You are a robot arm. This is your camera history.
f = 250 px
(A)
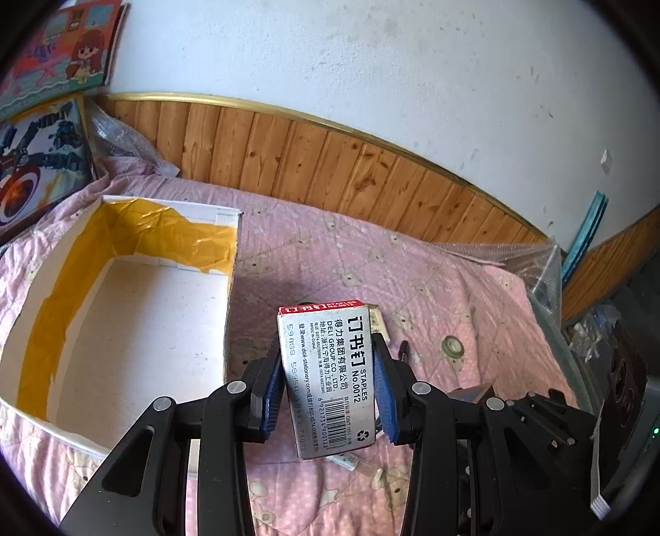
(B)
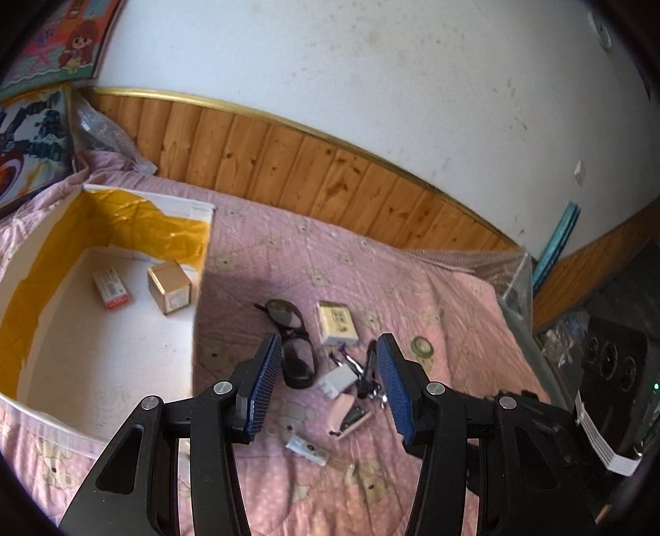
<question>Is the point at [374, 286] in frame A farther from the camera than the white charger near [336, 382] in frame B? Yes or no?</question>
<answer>Yes.</answer>
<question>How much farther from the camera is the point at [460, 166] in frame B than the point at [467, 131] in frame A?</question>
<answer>11 cm.</answer>
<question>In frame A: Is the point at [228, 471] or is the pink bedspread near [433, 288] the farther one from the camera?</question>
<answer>The pink bedspread near [433, 288].</answer>
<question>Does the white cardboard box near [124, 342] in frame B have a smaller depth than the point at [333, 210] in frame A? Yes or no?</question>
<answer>Yes.</answer>
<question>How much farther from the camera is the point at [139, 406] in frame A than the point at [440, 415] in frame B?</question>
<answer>13 cm.</answer>
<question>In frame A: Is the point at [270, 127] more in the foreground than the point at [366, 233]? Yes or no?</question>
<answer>Yes.</answer>
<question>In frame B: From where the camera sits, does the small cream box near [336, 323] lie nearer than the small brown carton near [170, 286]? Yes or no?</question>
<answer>No.</answer>
